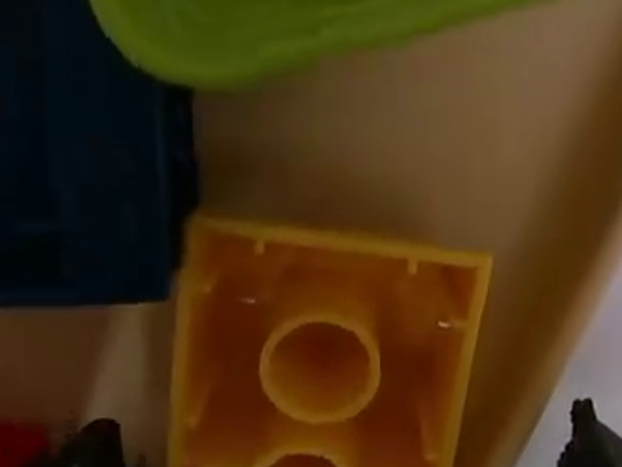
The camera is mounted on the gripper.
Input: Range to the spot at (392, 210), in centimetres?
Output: Approximately 9.5 centimetres.
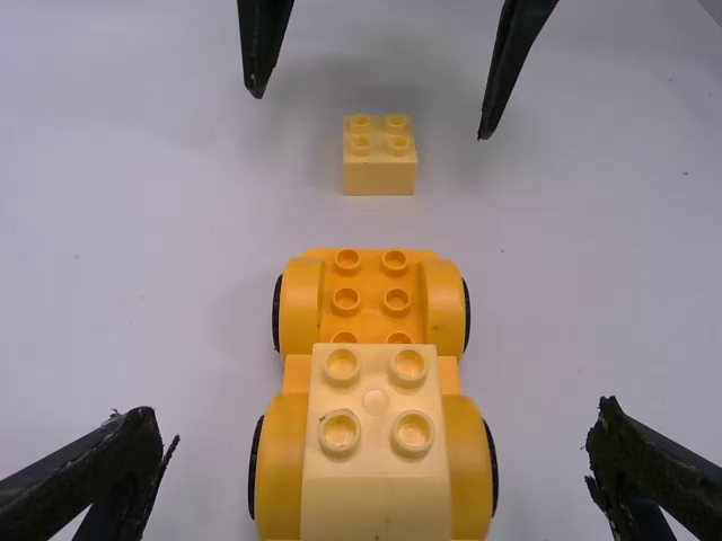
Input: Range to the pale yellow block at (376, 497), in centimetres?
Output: Approximately 9.4 centimetres.
